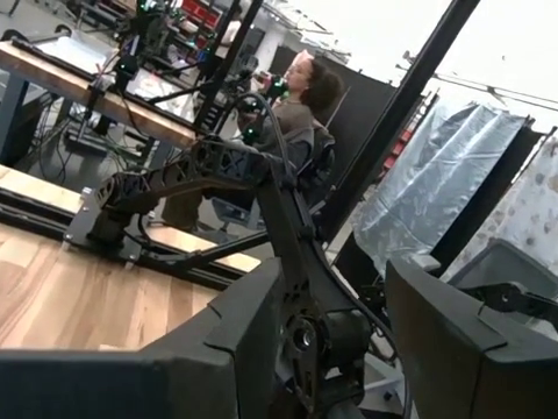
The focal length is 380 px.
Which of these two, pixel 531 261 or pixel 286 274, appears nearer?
pixel 286 274

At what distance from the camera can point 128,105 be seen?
5.240 feet

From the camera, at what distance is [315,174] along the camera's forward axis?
231.6cm

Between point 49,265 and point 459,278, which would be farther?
point 459,278

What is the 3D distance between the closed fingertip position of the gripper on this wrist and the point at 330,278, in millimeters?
267

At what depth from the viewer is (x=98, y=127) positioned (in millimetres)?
2762

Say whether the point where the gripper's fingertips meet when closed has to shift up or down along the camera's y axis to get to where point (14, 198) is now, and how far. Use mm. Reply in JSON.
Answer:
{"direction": "up", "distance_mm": 39}

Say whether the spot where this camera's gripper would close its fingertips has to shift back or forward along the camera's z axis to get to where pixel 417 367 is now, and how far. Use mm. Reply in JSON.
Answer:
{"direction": "back", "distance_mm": 27}

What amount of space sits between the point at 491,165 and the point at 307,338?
2326mm

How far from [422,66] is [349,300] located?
48.5 centimetres

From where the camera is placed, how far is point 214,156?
0.454 metres

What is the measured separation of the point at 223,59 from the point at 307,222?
1501 mm

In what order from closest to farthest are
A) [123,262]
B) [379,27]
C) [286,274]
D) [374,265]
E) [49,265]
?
1. [286,274]
2. [49,265]
3. [123,262]
4. [374,265]
5. [379,27]

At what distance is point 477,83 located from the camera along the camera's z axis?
14.124 ft

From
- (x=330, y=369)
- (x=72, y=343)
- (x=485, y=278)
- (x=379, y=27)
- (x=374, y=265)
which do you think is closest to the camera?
(x=330, y=369)

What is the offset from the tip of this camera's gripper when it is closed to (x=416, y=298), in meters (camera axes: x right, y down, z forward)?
(0.013, 0.000, -0.028)

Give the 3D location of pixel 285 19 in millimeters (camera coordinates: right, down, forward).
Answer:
(90, -2507, 4973)

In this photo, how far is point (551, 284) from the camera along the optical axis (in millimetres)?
1797

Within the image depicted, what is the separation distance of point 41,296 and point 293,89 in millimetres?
1860

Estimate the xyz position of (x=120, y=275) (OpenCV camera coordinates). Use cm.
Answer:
(-27.5, 11.5, 67.3)

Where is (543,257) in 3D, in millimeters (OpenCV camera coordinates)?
(1417, 259, 1909)

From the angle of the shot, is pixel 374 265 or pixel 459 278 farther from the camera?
pixel 374 265

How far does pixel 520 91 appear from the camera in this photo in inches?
161.54

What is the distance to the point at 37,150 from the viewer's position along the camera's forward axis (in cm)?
220.3

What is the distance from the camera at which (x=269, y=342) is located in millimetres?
81

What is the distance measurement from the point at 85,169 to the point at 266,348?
100.83 inches

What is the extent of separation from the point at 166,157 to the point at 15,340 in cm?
130.8
